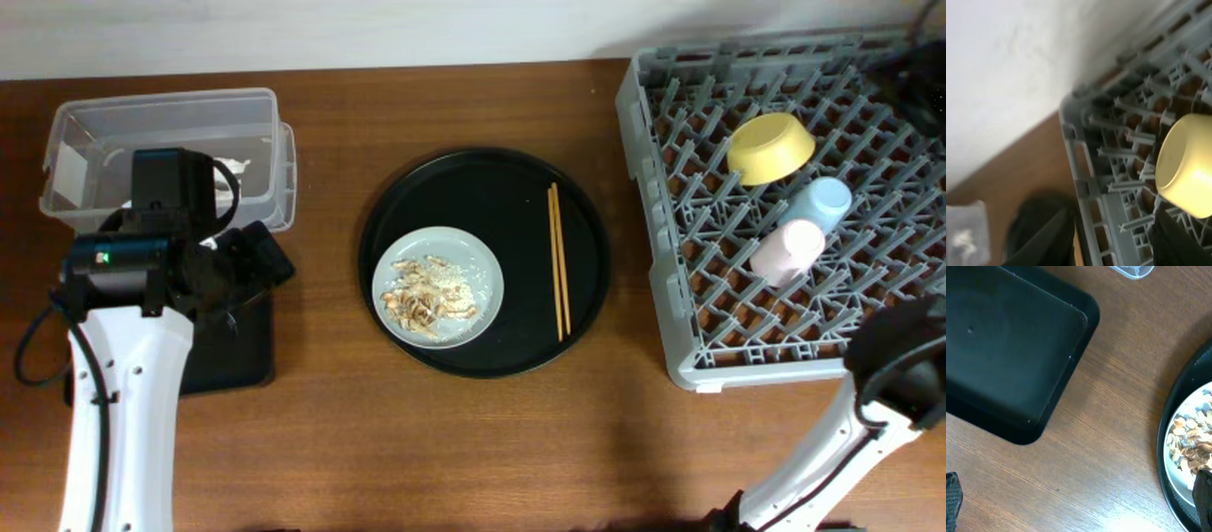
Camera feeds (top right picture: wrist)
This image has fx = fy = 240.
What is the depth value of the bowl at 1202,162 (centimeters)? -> 22.0 centimetres
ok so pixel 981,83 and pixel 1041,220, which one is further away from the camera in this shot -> pixel 1041,220
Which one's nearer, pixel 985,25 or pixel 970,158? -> pixel 985,25
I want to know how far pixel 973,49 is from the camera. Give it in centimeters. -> 37.2 centimetres
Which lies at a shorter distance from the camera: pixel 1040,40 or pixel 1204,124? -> pixel 1204,124
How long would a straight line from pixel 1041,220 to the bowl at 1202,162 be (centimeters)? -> 44.9 centimetres
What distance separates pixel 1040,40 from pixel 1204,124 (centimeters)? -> 27.1 centimetres
